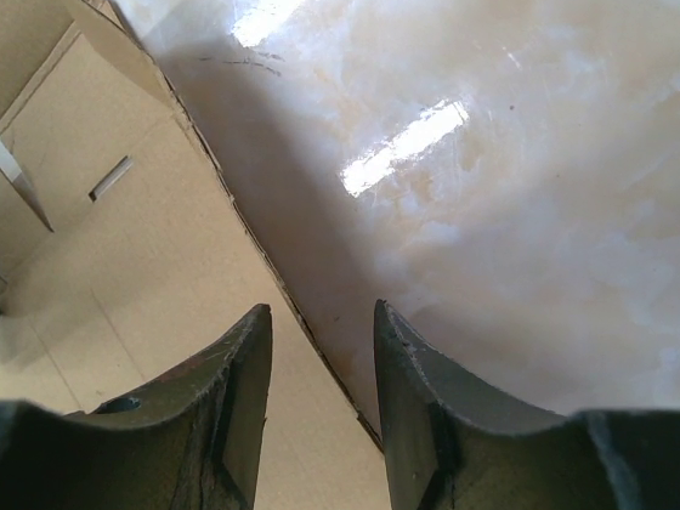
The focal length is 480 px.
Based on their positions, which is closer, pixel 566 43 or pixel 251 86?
pixel 566 43

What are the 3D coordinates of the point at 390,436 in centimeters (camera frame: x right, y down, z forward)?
(1.2, 4.2, 11.0)

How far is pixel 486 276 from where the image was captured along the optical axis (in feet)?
0.499

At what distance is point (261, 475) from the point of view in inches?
8.05

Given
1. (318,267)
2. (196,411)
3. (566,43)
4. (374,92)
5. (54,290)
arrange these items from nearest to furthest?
(196,411)
(566,43)
(374,92)
(318,267)
(54,290)

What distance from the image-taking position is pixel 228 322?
19.3 centimetres

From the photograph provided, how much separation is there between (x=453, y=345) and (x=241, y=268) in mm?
84

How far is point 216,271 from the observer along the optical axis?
0.623 feet

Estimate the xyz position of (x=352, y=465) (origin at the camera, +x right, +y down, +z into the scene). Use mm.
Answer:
(5, 82, 186)

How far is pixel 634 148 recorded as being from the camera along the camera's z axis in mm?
130

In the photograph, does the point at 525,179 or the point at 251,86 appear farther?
the point at 251,86

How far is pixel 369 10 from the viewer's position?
0.147 metres

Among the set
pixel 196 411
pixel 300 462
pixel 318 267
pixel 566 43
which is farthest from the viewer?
pixel 300 462

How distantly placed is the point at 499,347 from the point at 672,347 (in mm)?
48

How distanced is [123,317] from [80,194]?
58mm

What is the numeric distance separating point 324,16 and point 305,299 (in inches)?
3.84

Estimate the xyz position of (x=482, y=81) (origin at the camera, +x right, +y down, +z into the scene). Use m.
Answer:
(0.042, -0.051, 0.140)

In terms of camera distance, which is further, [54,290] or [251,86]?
[54,290]

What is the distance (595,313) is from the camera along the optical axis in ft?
0.469

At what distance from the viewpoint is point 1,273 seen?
0.237 meters

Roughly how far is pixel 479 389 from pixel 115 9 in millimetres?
189

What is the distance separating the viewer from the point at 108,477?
4.4cm

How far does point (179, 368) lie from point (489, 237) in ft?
0.328
